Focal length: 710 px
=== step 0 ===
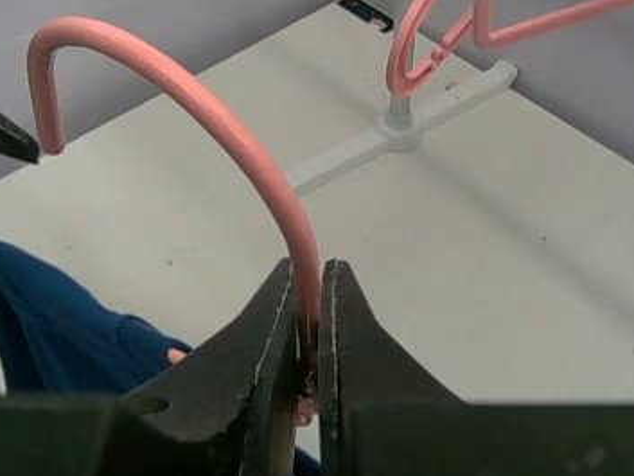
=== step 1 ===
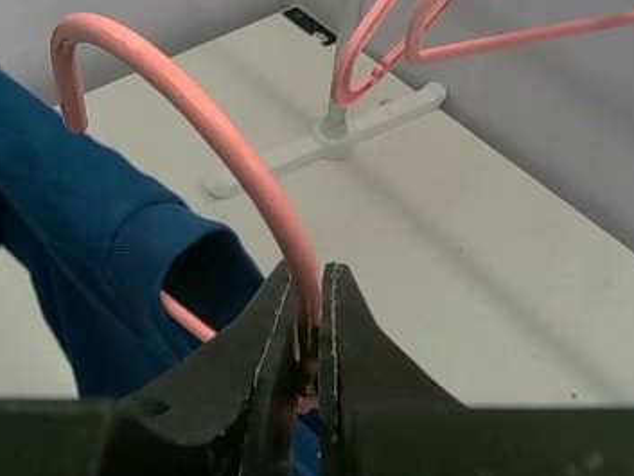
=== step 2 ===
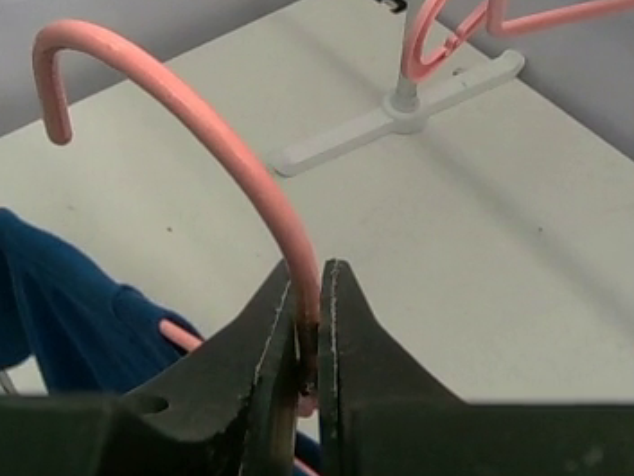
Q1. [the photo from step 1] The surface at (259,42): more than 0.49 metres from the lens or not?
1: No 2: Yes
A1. 2

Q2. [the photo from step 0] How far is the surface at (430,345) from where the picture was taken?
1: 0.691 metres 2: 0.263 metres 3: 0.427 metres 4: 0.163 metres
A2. 1

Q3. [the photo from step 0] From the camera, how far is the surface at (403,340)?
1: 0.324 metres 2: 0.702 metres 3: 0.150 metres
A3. 2

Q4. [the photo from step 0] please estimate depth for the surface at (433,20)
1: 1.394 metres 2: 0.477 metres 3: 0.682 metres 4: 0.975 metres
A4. 4

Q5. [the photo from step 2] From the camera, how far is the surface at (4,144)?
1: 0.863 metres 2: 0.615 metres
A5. 1

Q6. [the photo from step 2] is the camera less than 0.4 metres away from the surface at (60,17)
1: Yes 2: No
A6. 2

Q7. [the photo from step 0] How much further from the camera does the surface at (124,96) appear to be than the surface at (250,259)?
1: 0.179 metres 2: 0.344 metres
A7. 1

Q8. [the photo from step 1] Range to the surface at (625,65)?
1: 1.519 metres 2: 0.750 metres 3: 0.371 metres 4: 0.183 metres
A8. 2

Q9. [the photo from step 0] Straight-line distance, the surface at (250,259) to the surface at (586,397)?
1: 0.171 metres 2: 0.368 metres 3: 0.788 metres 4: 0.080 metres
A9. 2

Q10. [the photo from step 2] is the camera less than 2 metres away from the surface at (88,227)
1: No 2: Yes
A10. 2

